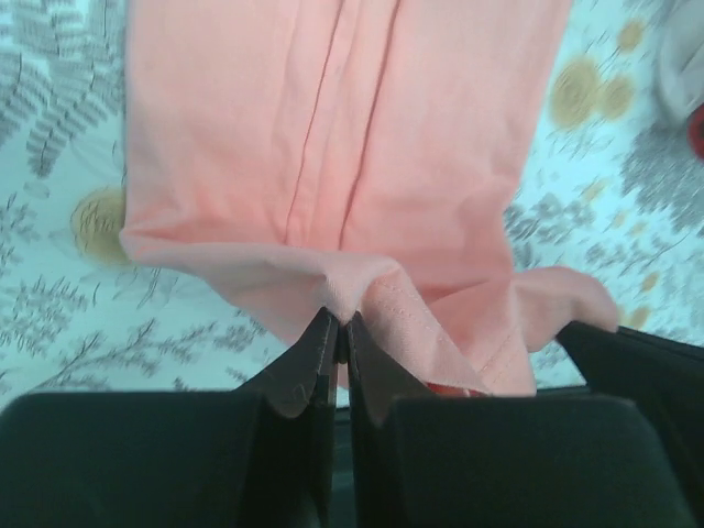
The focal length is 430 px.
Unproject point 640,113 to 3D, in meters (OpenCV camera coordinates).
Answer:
(0.220, -0.114, 0.315)

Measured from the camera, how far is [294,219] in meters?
0.234

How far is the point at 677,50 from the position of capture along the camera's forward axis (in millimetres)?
295

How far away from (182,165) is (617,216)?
33.0 cm

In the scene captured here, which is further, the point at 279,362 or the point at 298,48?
the point at 298,48

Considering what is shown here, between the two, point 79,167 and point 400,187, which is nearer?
point 79,167

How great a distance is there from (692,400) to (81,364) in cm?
27.5

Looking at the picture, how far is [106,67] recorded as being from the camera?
0.595ft

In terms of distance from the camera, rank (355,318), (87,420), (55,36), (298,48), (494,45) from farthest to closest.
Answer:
1. (494,45)
2. (298,48)
3. (55,36)
4. (355,318)
5. (87,420)

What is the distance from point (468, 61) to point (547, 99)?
6.9 centimetres

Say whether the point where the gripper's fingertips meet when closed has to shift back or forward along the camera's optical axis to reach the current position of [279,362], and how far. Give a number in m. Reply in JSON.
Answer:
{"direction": "back", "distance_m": 0.053}

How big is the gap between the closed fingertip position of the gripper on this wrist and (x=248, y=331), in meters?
0.118

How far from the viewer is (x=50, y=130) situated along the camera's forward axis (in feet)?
0.596

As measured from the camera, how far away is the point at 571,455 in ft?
0.102

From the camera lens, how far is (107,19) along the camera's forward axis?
17.6 cm

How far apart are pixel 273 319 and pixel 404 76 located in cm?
15.0

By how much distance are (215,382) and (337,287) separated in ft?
0.504

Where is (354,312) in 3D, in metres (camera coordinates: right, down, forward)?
(0.004, 0.014, 0.139)

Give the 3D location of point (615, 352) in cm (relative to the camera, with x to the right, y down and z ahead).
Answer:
(11.7, 3.6, 18.3)

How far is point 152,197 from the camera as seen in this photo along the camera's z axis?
7.87 inches

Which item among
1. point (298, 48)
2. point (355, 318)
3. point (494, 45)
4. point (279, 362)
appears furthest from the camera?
point (494, 45)

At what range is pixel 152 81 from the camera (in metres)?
0.189

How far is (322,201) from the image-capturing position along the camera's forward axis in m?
0.240

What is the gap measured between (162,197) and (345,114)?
103mm

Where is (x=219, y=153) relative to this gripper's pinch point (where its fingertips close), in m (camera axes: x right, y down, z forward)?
(-0.059, -0.074, 0.060)

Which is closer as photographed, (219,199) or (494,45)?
(219,199)

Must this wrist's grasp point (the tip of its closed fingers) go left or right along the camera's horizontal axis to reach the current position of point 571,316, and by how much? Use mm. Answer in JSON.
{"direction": "right", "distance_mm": 108}
